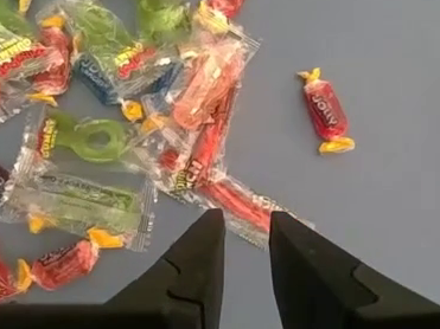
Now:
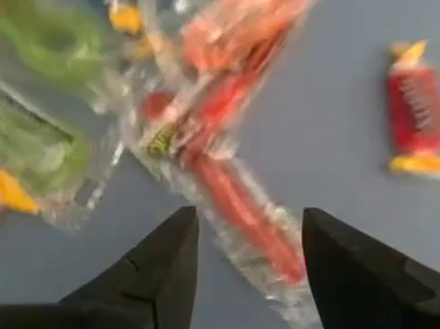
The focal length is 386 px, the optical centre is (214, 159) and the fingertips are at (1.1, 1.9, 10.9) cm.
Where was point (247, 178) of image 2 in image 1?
[237, 184]
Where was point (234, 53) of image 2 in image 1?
[207, 113]
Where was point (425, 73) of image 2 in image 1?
[324, 89]
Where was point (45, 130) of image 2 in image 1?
[109, 196]
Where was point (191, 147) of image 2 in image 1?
[199, 179]
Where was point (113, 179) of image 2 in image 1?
[157, 211]
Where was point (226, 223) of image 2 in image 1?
[232, 216]
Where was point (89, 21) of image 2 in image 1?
[113, 121]
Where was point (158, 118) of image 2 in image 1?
[174, 168]
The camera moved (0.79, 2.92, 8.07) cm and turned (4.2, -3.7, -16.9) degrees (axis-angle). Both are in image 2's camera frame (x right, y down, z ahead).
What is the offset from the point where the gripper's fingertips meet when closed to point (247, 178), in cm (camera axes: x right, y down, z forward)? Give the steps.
Match in image 1: (237, 184)
Lens distortion: small
Without the rotation = (237, 184) rotated by (-4.2, 3.7, 16.9) degrees = (250, 222)
Shift in y = 222 - 178 = 44 px
Pixels from centre = 222 - 159 = 63 px
Depth = (focal length * move down - pixels from centre * move ahead) / shift = (386 * 2.92 - 63 * 8.07) / 44 = (1127.12 - 508.41) / 44 = 618.71 / 44 = 14.1 cm
Right of the camera = (x - centre x) * depth / focal length = (247 - 214) * 14.1 / 386 = 1.2 cm
Down from the camera = (y - centre y) * depth / focal length = (178 - 159) * 14.1 / 386 = 0.7 cm
From the fingertips = (right, down, depth) - fingertips = (1.2, 0.7, 14.1) - (1.1, 1.9, 10.9) = (0.1, -1.2, 3.2) cm
Between the fingers? no
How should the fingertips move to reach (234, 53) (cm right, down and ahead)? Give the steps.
Match in image 1: (207, 113)
Lens distortion: small
Without the rotation = (207, 113) rotated by (-4.2, 3.7, 16.9) degrees = (241, 145)
Shift in y = 145 - 53 = 92 px
Pixels from centre = 145 - 159 = -14 px
Depth = (focal length * move down - pixels from centre * move ahead) / shift = (386 * 2.92 - (-14) * 8.07) / 92 = (1127.12 - (-112.98)) / 92 = 1240.1 / 92 = 13.5 cm
Right of the camera = (x - centre x) * depth / focal length = (234 - 214) * 13.5 / 386 = 0.7 cm
Down from the camera = (y - centre y) * depth / focal length = (53 - 159) * 13.5 / 386 = -3.7 cm
From the fingertips = (right, down, depth) - fingertips = (0.7, -3.7, 13.5) - (1.1, 1.9, 10.9) = (-0.4, -5.6, 2.6) cm
Between the fingers? no
